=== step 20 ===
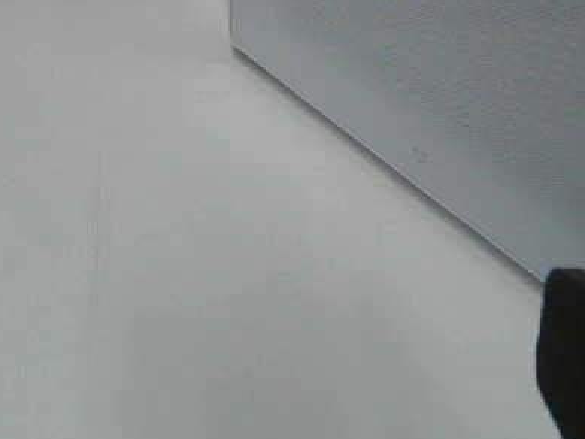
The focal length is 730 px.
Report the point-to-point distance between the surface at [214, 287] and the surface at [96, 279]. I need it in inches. 2.6 inches
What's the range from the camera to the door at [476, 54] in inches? 14.5 inches
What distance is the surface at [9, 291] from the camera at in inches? 15.9 inches
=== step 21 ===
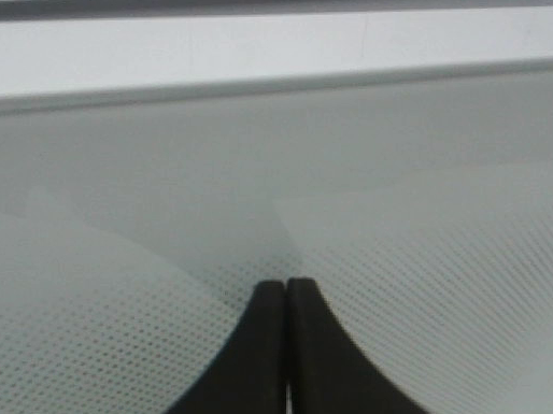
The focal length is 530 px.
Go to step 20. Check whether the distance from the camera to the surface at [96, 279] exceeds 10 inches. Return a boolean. True
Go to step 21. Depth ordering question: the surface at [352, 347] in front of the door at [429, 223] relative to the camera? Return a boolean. True
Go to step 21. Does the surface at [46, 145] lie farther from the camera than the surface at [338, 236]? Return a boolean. False
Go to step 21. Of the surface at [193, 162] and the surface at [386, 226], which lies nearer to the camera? The surface at [193, 162]
